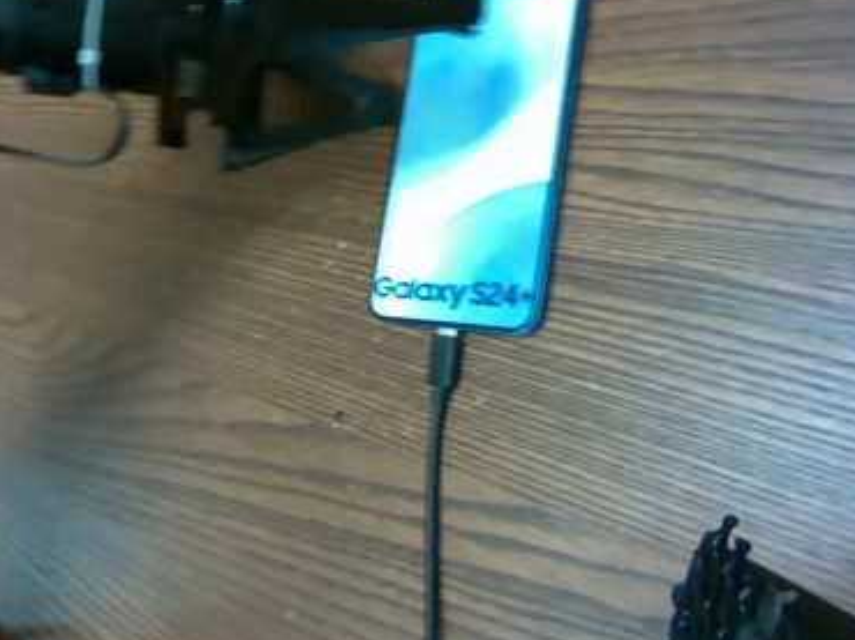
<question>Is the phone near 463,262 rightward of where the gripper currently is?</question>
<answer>Yes</answer>
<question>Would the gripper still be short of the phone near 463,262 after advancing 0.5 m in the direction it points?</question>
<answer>No</answer>
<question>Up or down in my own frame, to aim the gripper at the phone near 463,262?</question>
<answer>Down</answer>
